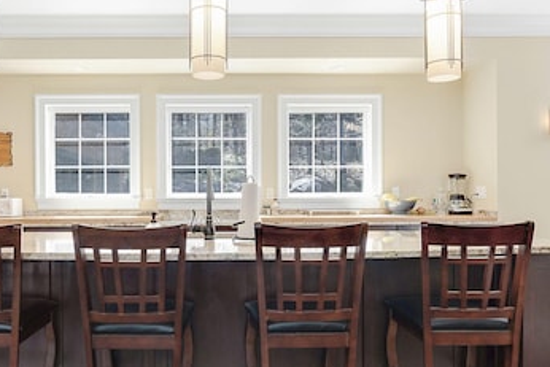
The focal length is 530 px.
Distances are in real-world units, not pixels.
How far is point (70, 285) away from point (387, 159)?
3.68 metres

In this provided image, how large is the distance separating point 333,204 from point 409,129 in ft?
3.45

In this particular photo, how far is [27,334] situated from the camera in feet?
7.14

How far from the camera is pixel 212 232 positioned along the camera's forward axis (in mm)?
2913

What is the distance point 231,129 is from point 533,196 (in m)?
2.76

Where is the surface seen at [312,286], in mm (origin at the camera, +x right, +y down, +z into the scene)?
(175, 514, 2697)

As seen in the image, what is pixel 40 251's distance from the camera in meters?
2.22

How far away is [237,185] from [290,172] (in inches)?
21.3

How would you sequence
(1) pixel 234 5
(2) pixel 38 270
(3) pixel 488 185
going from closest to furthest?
(2) pixel 38 270 < (1) pixel 234 5 < (3) pixel 488 185

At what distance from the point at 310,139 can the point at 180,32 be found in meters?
1.73

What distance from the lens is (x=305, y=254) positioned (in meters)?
2.38

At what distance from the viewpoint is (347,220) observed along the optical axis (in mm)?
4949

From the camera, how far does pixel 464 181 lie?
5417mm

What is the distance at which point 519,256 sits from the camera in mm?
2280

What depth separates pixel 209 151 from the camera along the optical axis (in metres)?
5.32

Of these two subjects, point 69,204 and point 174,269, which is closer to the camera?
point 174,269

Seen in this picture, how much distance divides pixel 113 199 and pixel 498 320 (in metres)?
3.78

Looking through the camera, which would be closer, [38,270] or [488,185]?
[38,270]

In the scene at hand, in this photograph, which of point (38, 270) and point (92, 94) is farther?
point (92, 94)

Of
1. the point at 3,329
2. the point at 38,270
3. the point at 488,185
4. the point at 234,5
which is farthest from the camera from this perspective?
the point at 488,185

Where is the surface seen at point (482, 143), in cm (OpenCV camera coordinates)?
(185, -36, 514)

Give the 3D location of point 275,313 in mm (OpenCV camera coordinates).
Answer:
(-4, 523, 2155)

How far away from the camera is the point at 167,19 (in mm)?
4394
